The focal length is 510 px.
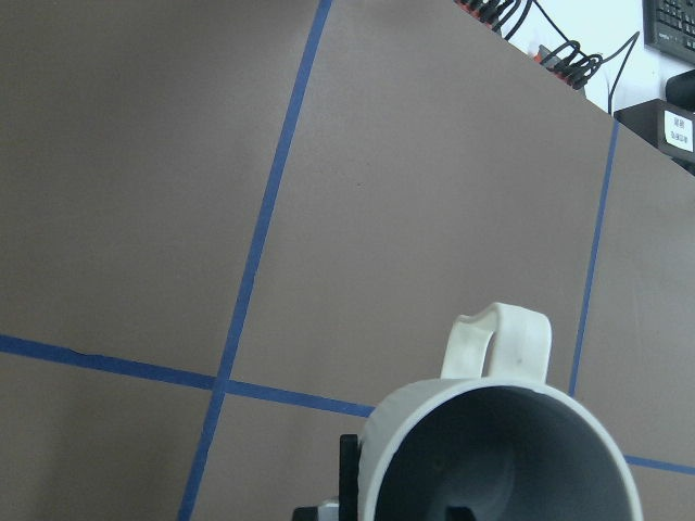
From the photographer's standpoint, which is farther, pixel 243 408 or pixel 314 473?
pixel 314 473

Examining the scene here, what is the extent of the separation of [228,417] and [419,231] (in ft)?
0.756

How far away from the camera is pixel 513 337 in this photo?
18.2 centimetres

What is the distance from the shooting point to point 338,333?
0.421 meters

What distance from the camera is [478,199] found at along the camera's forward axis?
50.5cm

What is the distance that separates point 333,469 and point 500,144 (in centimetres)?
35.4

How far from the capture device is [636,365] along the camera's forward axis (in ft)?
2.063

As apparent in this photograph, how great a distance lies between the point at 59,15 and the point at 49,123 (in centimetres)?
7.2

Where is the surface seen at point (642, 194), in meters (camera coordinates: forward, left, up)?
(0.647, -0.378, 0.088)

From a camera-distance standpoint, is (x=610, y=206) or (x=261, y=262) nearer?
(x=261, y=262)

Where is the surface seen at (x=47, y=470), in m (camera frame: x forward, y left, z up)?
(0.314, 0.188, -0.130)

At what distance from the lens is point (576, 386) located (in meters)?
0.570

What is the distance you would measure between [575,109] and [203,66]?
428 millimetres

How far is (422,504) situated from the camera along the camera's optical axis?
0.693 feet

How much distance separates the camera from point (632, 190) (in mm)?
637

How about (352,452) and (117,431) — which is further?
(117,431)

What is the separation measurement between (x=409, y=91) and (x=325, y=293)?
20.5 centimetres

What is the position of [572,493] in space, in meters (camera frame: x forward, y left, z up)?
(0.191, -0.085, -0.087)

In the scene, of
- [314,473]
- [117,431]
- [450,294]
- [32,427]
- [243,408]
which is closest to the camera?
[32,427]

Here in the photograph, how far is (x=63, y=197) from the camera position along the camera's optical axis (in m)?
0.325

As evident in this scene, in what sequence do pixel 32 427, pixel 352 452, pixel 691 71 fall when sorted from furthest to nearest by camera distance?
pixel 691 71 > pixel 32 427 > pixel 352 452

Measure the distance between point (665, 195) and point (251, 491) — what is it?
0.635m

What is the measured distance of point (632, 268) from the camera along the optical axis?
0.631 metres
